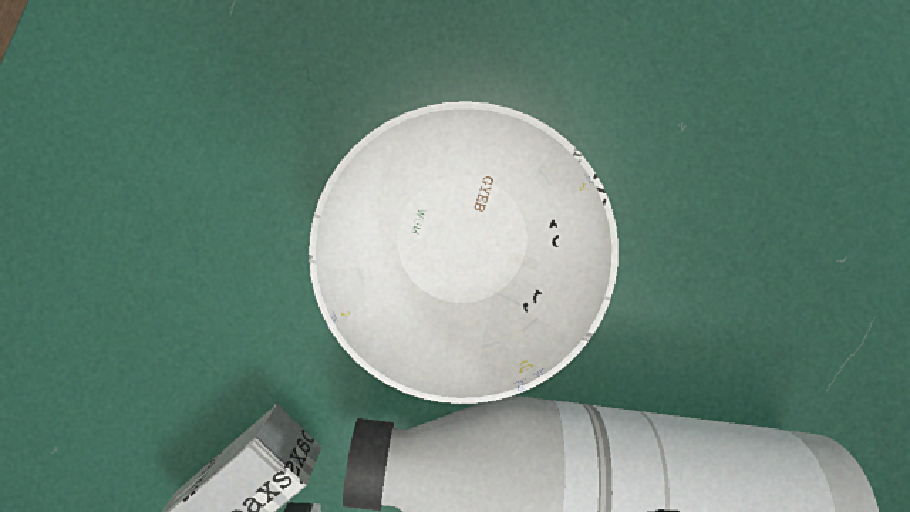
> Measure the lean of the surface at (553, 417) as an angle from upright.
9 deg
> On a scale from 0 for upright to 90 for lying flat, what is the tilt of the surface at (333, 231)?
25 deg
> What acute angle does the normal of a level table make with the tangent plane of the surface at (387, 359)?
21 deg
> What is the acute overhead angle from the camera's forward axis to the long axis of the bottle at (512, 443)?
80 deg
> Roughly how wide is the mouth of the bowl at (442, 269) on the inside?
94 mm
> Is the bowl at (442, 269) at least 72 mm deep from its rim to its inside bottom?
No
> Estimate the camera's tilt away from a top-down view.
12 deg
